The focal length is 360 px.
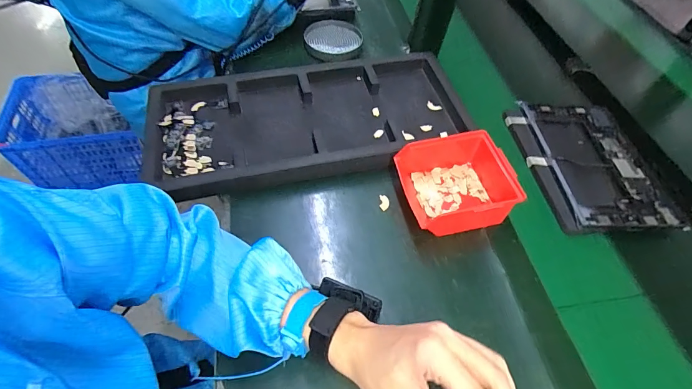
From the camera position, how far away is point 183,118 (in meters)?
0.556

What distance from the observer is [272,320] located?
32.7cm

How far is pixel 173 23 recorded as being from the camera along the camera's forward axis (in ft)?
2.057

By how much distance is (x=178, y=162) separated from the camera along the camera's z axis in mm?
507

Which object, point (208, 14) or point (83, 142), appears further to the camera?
point (83, 142)

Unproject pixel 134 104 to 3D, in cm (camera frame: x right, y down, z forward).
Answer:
(-47.3, -20.2, 79.5)

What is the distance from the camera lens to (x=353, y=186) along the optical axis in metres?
0.518

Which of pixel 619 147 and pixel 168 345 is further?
pixel 619 147

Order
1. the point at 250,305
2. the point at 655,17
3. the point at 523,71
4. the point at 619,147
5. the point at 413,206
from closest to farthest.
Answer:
the point at 250,305 → the point at 413,206 → the point at 619,147 → the point at 523,71 → the point at 655,17

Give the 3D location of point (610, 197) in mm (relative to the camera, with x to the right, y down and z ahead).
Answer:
(391, 5, 524)

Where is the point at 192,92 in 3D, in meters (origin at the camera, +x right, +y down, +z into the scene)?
(-0.250, -0.166, 0.580)

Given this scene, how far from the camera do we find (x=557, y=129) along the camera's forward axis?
606 millimetres

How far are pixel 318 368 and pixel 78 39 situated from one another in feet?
2.406

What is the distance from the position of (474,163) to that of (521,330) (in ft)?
0.793

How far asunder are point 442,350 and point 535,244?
29.8 centimetres

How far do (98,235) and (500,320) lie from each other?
16.19 inches

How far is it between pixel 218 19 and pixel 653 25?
141.4 centimetres

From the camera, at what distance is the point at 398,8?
42.77 inches

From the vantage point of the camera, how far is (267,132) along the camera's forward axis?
0.561 m

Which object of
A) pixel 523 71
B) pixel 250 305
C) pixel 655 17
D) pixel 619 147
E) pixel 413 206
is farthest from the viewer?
pixel 655 17

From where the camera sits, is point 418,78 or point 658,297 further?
point 418,78

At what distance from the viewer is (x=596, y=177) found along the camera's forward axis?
54.6cm

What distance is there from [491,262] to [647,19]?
1.321 m
